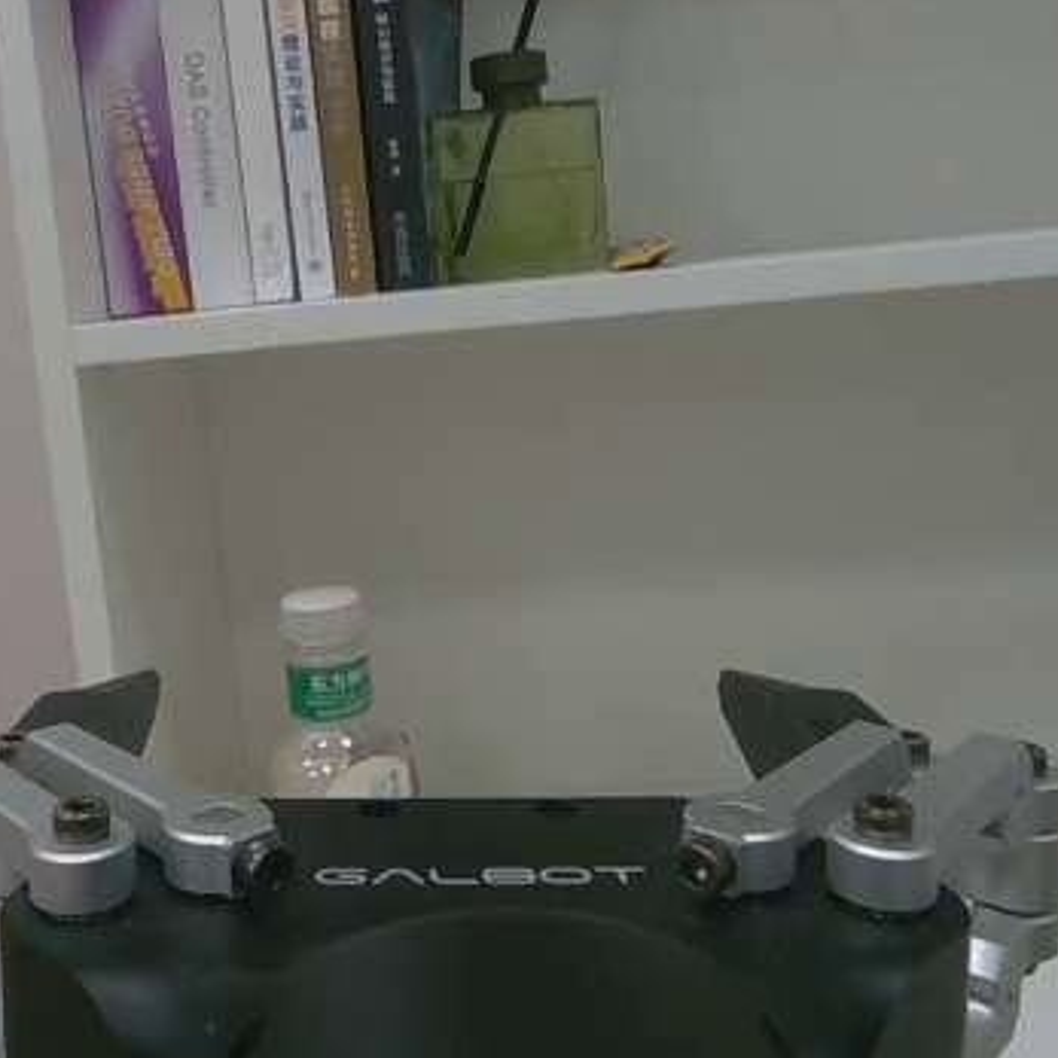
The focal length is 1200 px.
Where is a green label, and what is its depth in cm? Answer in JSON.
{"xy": [324, 693], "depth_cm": 57.1}
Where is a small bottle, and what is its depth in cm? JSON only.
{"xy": [336, 754], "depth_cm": 57.1}
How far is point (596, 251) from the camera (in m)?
0.63
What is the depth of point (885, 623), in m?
0.77
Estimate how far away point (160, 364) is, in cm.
68.7
